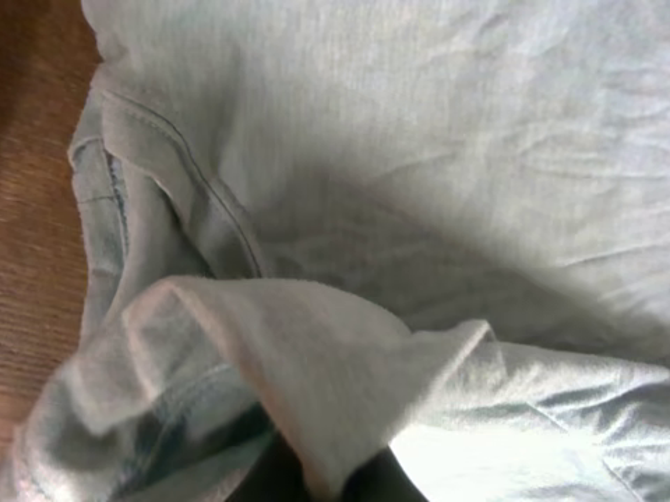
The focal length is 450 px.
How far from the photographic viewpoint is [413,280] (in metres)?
0.173

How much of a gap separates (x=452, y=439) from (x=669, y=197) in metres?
0.142

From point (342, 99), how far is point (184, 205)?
0.065 m

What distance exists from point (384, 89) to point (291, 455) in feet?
0.429

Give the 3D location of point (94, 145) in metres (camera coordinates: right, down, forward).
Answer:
(-0.072, -0.032, 0.135)

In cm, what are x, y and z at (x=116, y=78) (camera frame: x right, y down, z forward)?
(-6.5, -5.2, 13.5)

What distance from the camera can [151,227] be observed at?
0.455 feet

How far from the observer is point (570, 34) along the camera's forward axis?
0.585ft

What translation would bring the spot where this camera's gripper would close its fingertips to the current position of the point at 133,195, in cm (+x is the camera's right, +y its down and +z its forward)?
(-5.9, -5.1, 4.1)

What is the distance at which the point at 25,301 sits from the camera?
0.138 metres

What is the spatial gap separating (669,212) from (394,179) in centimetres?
13.1

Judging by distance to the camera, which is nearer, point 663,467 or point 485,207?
point 485,207

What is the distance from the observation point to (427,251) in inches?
6.83

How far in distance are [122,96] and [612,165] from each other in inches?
7.41

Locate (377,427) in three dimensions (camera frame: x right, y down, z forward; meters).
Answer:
(0.007, 0.030, 0.076)

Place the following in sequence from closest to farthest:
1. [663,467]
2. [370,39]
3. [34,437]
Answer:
[34,437] → [370,39] → [663,467]

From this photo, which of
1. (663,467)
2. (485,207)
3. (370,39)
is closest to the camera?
(370,39)

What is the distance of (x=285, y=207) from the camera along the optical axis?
0.517 feet

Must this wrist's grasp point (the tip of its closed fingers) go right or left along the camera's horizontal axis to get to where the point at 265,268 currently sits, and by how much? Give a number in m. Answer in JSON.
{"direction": "left", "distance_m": 0.022}

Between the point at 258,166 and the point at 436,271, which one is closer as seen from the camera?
the point at 258,166

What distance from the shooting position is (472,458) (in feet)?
0.599

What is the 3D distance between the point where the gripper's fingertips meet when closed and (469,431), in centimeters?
10.3

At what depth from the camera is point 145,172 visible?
0.442 ft

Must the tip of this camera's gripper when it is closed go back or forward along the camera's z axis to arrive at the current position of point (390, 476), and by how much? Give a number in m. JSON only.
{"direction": "back", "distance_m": 0.035}

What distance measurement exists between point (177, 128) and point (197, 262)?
4.3 centimetres

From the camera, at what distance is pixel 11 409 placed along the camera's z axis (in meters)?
0.140

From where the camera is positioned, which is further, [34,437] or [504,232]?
[504,232]
